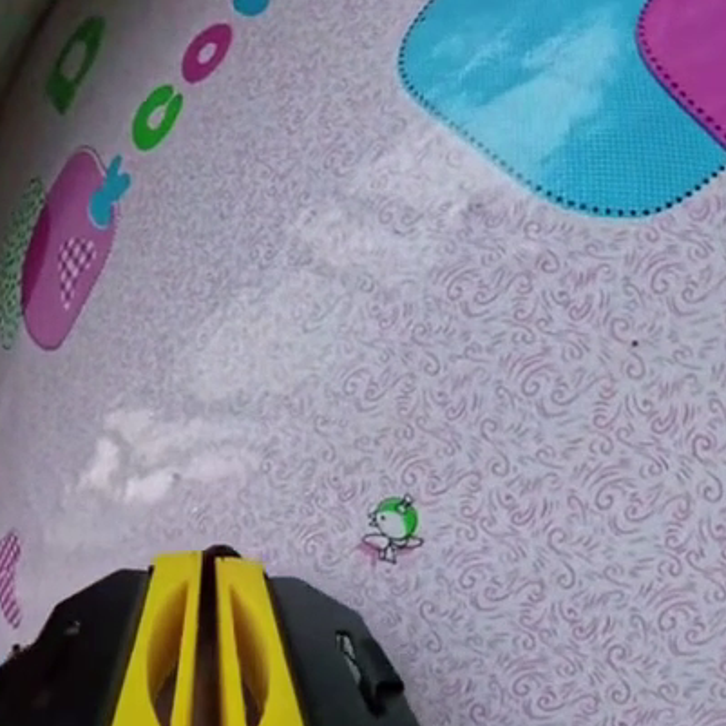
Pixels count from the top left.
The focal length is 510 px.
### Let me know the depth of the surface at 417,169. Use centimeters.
19.5 cm

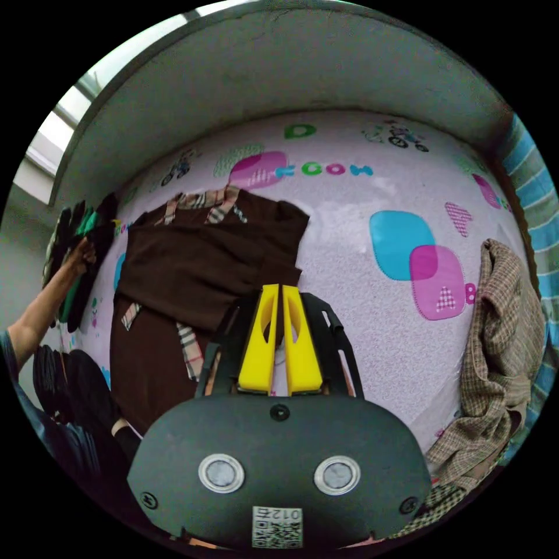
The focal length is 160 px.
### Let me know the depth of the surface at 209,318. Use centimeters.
25.5 cm

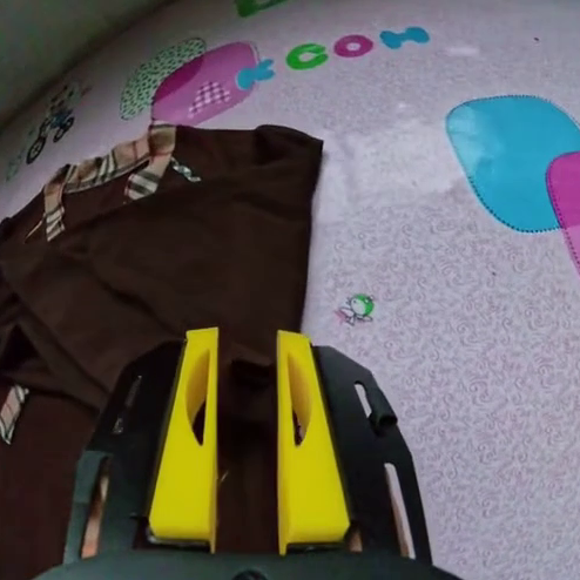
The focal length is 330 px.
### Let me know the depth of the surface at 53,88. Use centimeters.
49.6 cm

